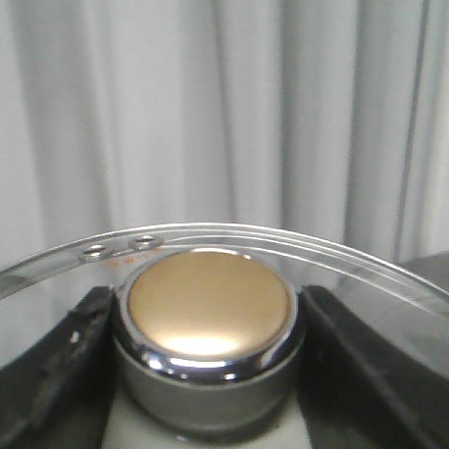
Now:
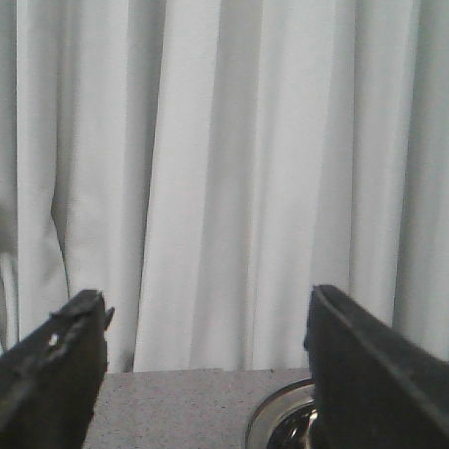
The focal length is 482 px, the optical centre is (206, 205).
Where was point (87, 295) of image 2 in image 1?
on the gripper
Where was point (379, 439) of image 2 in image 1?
on the gripper
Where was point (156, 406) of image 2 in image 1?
hidden
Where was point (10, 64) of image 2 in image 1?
out of view
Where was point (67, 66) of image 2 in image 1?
out of view
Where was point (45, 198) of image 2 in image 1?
out of view
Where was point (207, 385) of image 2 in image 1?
hidden
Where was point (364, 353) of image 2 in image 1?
on the gripper
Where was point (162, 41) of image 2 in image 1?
out of view
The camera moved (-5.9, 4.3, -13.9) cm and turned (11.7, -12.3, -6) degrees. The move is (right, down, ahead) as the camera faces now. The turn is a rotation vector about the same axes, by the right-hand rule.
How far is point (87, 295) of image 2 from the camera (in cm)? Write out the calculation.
Match in image 1: it moves with the camera, so can't triangulate
Depth by eye ≈ 10.7 cm
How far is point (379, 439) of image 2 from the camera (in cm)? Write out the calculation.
Match in image 1: it moves with the camera, so can't triangulate
Depth by eye ≈ 8.0 cm
